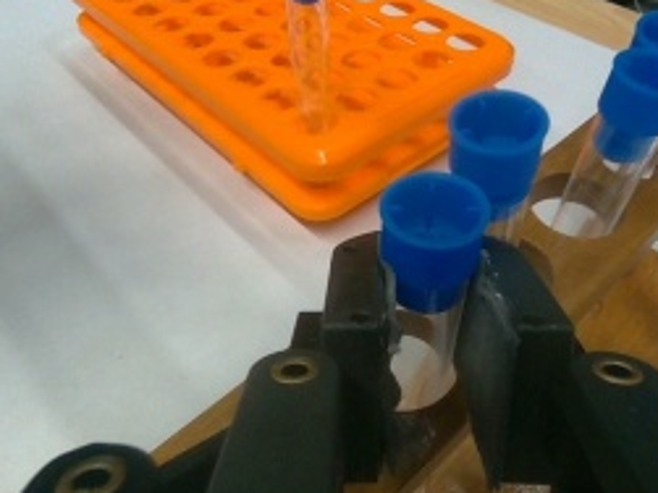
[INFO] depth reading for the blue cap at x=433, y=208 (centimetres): 8
